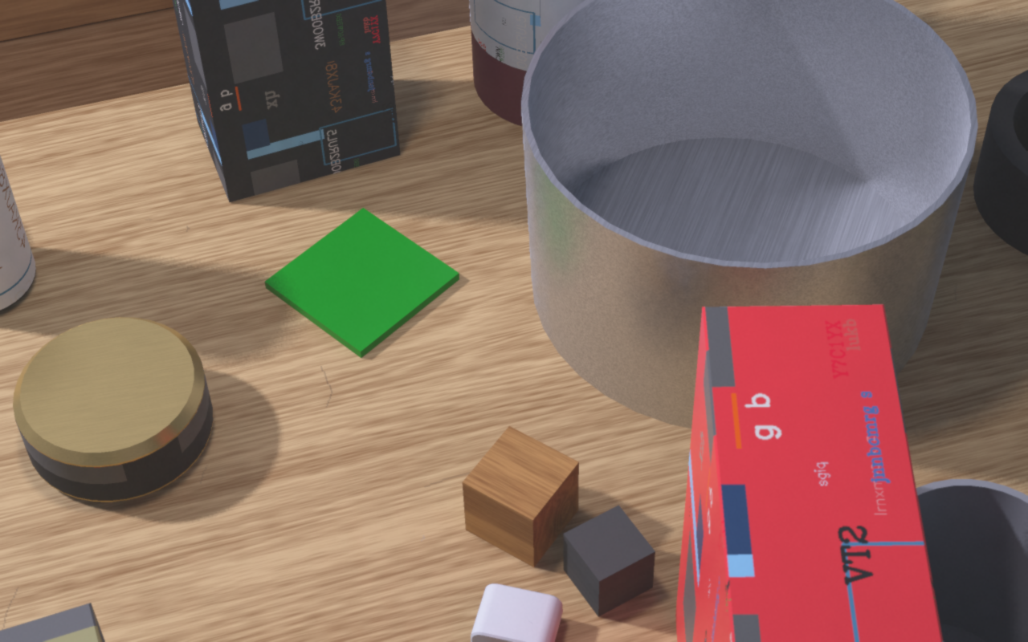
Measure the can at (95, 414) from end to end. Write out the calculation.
Real size ≈ 8.3 cm
Edges: (20, 433), (207, 386)
Size in the image = sqrt((207 - 20)^2 + (433 - 386)^2) = 193 px
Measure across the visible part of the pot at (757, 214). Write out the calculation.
Real size ≈ 18.7 cm
Edges: (528, 214), (956, 214)
Size in the image = 956 - 528 = 428 px
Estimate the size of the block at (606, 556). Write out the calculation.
Real size ≈ 3.8 cm
Edges: (587, 521), (630, 599)
Size in the image = sqrt((630 - 587)^2 + (599 - 521)^2) = 89 px
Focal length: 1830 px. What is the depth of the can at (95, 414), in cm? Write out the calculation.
Depth = focal length * real size / size in the image = 1830 * 8.3 / 193 = 78.7 cm
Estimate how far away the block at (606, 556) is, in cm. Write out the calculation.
Depth = focal length * real size / size in the image = 1830 * 3.8 / 89 = 78.1 cm
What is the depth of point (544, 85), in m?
0.85
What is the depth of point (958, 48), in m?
1.00
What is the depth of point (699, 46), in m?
0.91
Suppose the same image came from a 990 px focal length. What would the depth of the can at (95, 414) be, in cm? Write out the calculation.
Depth = focal length * real size / size in the image = 990 * 8.3 / 193 = 42.6 cm
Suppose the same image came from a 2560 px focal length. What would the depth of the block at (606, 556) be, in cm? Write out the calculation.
Depth = focal length * real size / size in the image = 2560 * 3.8 / 89 = 109.3 cm
